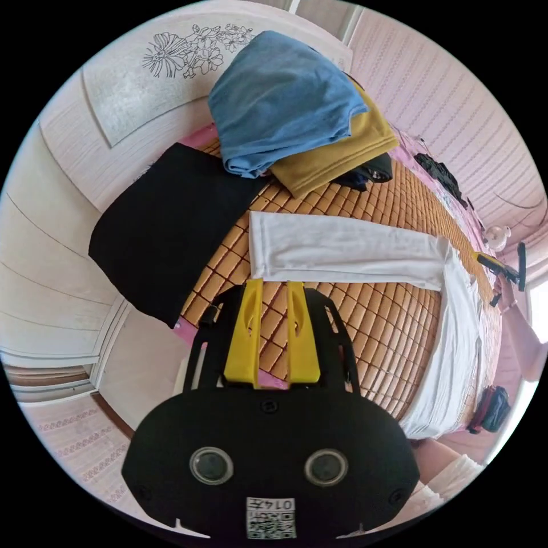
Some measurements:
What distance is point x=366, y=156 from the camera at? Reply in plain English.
Its depth is about 0.209m.
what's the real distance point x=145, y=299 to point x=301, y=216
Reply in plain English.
About 0.302m apart.
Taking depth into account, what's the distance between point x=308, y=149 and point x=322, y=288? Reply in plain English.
They're about 0.239m apart.
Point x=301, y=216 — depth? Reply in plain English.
0.289m or so.
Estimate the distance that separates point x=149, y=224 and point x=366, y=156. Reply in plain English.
0.396m or so.
